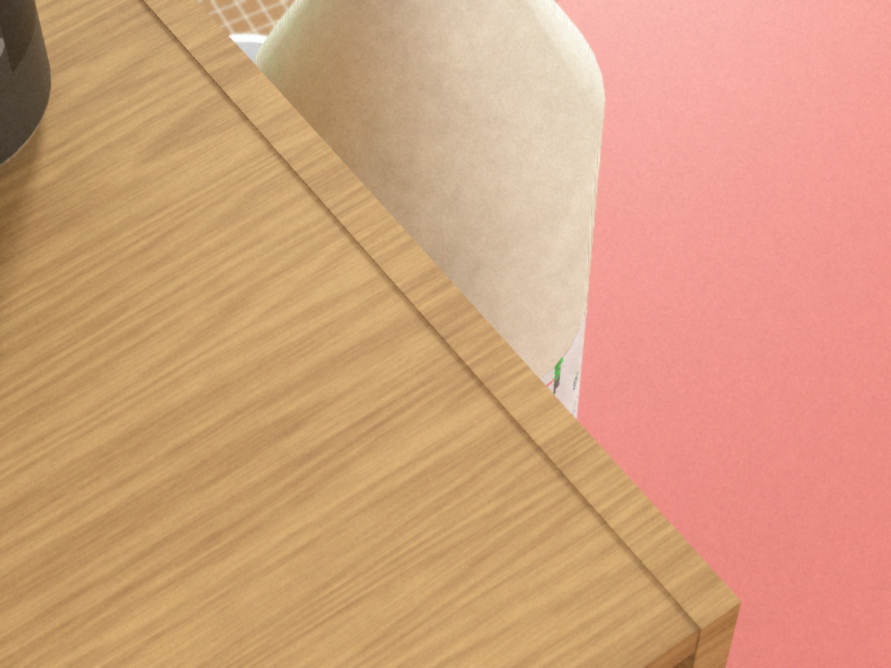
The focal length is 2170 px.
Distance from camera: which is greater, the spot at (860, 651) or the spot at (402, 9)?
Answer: The spot at (860, 651)
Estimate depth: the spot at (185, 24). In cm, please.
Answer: 44 cm
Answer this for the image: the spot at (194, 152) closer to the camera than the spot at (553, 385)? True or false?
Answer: True
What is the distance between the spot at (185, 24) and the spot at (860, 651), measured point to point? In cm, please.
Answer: 36 cm
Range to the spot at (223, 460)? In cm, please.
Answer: 38 cm
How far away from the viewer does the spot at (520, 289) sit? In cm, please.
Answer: 53 cm
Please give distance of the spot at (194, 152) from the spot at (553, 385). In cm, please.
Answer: 19 cm
